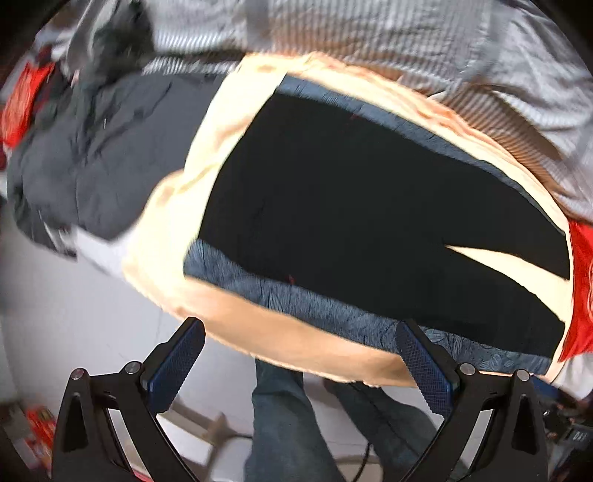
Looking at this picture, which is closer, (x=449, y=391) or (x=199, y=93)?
(x=449, y=391)

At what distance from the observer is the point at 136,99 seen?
1.027 ft

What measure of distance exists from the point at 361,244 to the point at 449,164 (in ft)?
0.718

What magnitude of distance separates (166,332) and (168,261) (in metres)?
0.865

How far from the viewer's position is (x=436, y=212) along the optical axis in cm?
27.4

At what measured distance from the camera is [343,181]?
28.0 centimetres

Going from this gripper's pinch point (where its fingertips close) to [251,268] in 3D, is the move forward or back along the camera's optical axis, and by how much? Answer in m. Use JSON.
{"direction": "forward", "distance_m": 0.131}

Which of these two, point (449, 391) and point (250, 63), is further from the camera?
point (250, 63)

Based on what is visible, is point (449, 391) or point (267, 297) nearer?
point (449, 391)

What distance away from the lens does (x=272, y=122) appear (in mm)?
299

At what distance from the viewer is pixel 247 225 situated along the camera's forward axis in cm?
26.7

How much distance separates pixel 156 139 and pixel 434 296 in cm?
51.3

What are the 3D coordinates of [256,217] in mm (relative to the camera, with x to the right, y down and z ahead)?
(-47, -40, 269)

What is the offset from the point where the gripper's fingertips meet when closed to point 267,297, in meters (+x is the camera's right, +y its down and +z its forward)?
(-0.032, 0.019, 0.128)

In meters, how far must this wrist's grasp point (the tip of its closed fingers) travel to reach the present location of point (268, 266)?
0.134

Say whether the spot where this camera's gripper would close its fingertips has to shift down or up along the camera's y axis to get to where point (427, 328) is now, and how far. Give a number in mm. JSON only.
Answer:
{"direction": "down", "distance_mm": 65}

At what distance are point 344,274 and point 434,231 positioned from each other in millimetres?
143

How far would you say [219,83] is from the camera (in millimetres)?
331

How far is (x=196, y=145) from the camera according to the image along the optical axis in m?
0.299

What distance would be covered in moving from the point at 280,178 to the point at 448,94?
0.333 m

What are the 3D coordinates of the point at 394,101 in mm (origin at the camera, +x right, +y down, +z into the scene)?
(174, -263, 309)

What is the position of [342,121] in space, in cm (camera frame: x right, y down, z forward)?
(7.1, -19.7, 30.3)

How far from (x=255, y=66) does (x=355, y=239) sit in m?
0.353

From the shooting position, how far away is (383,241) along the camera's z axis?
0.263m

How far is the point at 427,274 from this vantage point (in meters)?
0.254
